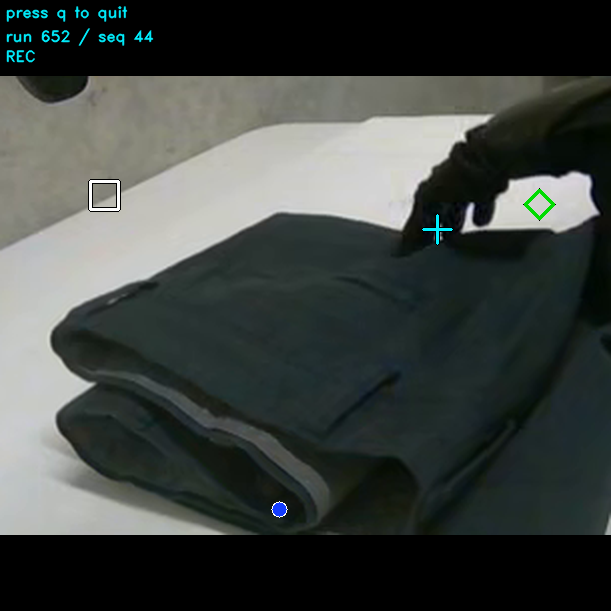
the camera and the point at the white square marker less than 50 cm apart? no
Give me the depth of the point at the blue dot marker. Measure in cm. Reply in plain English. Somewhere near 32.3 cm.
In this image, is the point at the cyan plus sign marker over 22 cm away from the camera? yes
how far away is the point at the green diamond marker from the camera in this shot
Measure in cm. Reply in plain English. Maybe 57.4 cm.
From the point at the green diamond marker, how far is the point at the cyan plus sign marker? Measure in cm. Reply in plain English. Around 17.8 cm.
